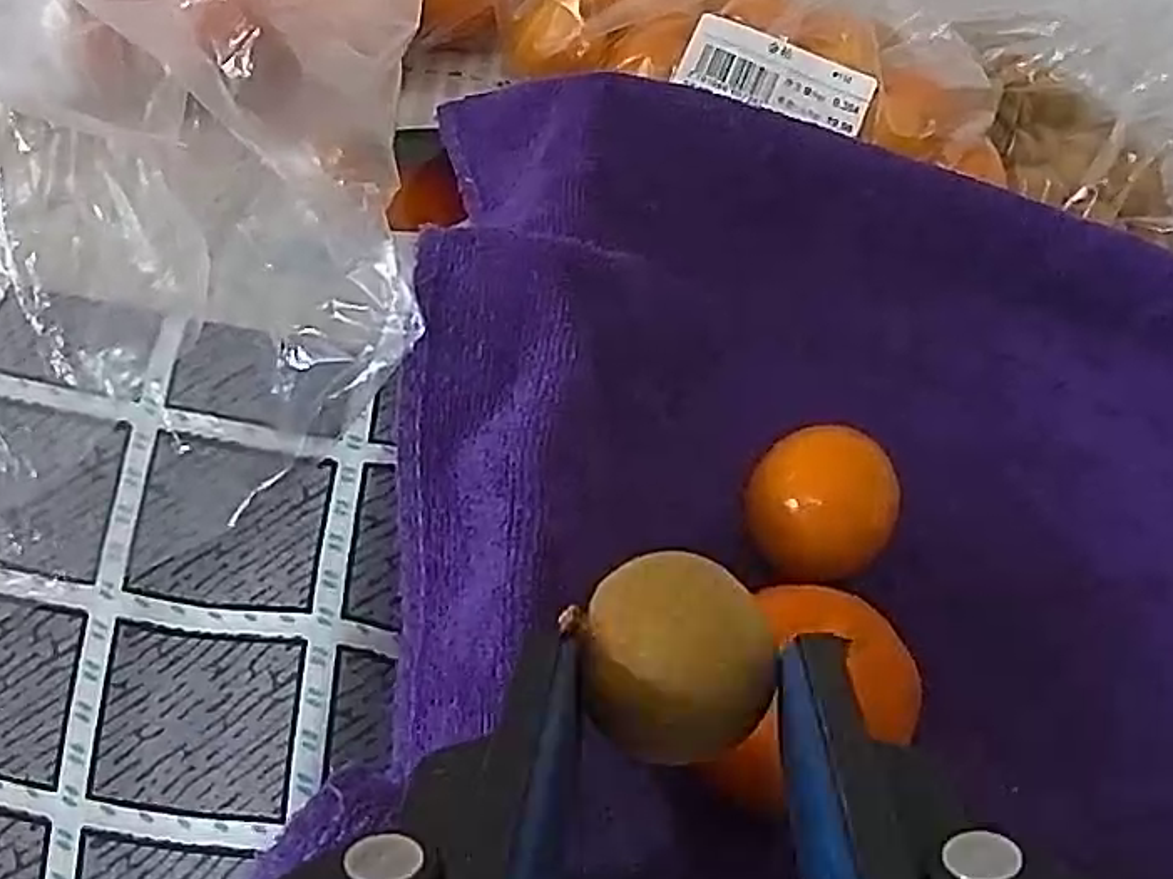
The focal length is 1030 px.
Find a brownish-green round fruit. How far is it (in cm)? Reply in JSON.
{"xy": [678, 648], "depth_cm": 11.4}
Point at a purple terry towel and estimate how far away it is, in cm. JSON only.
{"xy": [1153, 467], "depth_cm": 27.9}
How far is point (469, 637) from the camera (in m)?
0.153
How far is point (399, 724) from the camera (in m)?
0.155
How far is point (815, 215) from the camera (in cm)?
26.5
